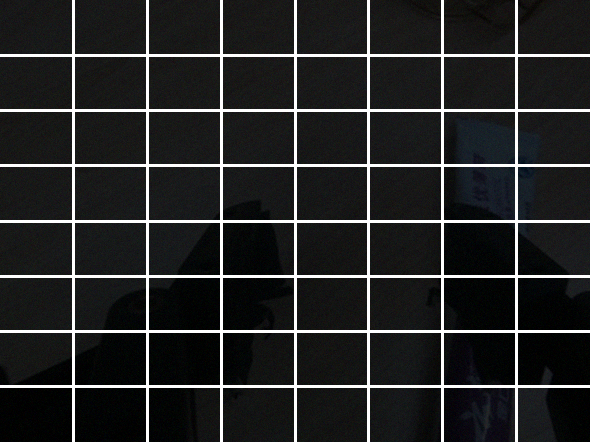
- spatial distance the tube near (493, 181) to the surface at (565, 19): 12.2 cm.
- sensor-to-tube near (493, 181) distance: 18.8 cm.
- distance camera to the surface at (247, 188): 21.4 cm.
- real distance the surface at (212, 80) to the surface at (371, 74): 9.1 cm.
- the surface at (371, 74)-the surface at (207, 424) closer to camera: The surface at (207, 424).
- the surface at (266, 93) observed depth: 22.8 cm.
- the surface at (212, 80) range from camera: 23.4 cm.
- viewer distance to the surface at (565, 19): 22.4 cm.
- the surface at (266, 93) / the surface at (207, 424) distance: 17.4 cm.
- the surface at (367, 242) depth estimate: 20.0 cm.
